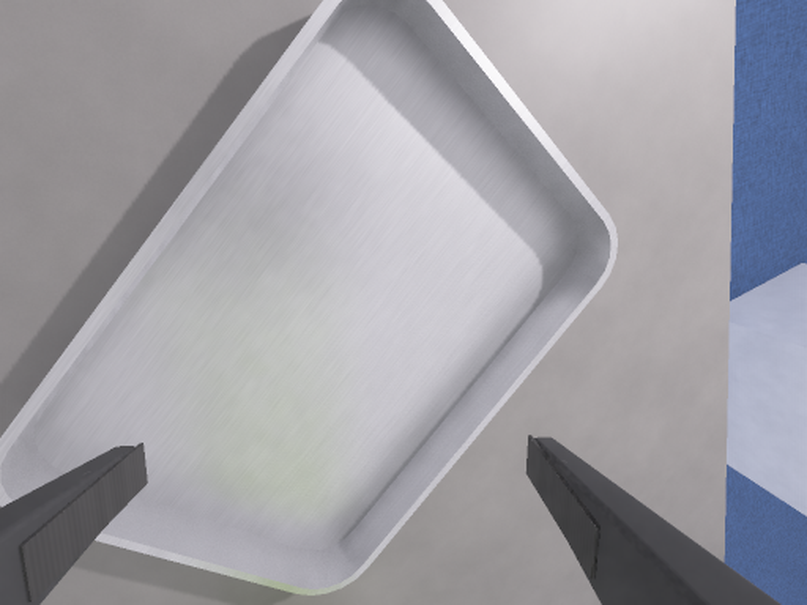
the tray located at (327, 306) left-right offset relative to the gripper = 20 mm left
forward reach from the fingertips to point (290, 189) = 109 mm
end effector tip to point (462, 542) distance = 269 mm
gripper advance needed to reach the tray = 122 mm
